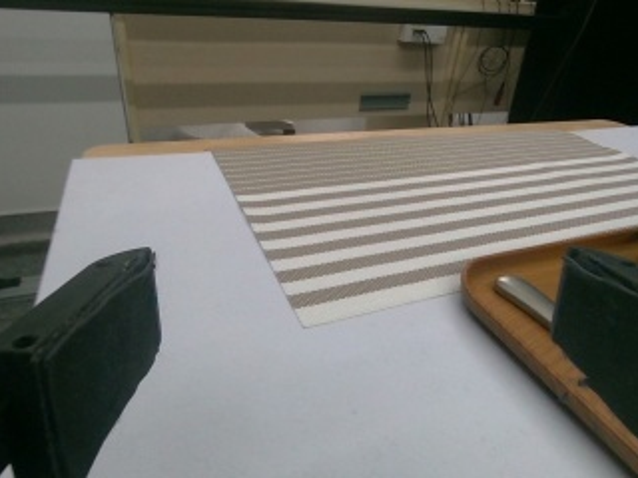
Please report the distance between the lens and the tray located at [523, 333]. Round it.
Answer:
22cm.
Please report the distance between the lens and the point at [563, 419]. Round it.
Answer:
18cm.
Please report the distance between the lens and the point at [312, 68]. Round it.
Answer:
146cm.
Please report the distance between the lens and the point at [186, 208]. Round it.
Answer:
31cm.
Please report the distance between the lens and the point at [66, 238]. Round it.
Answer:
27cm.
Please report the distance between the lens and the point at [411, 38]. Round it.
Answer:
151cm.
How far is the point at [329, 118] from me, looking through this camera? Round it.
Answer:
159cm.
